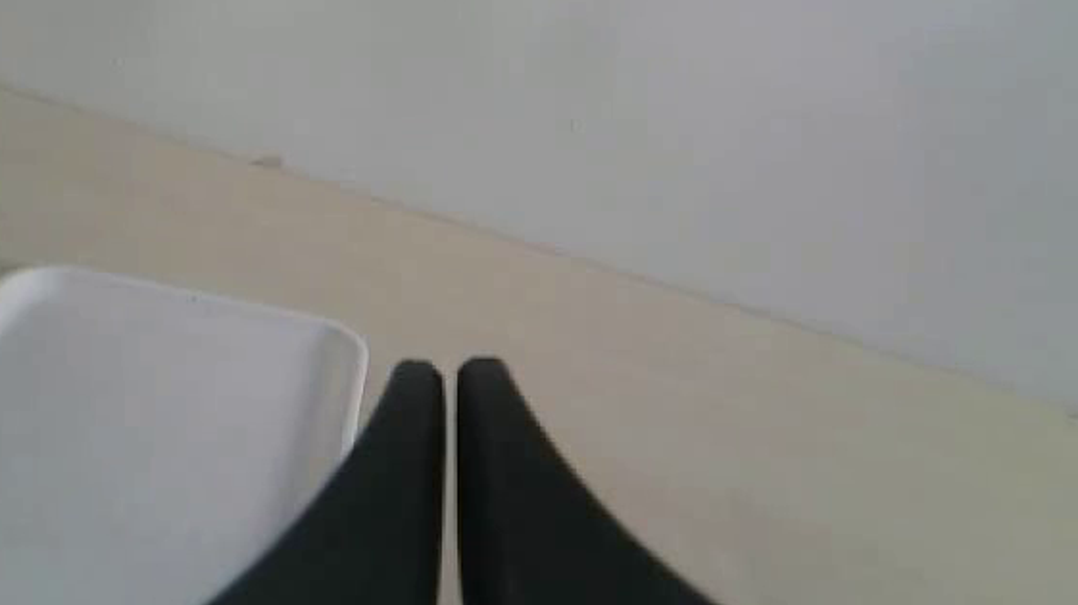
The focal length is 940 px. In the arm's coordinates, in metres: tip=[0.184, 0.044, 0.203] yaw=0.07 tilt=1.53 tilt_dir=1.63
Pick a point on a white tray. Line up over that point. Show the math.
White tray: pixel (81, 463)
Where the gripper would land: below the picture
Gap right in the picture ≈ -0.106 m
Gap up in the picture ≈ 0.224 m
Picture right, in the arm's axes = (cos(yaw), sin(yaw)) = (cos(0.07), sin(0.07)) = (0.998, 0.070)
Picture up, in the arm's axes = (-sin(yaw), cos(yaw)) = (-0.070, 0.998)
Move = gap right × picture right + gap up × picture up = -0.106 × (0.998, 0.070) + 0.224 × (-0.070, 0.998) = (-0.121, 0.216) m
New position = tip + move = (0.184, 0.044) + (-0.121, 0.216) = (0.063, 0.260) m
Length of the move = √((-0.121)² + 0.216²) = 0.248 m
Lined up to begin with (within 0.02 m)? 0.248 ≥ 0.02, so no
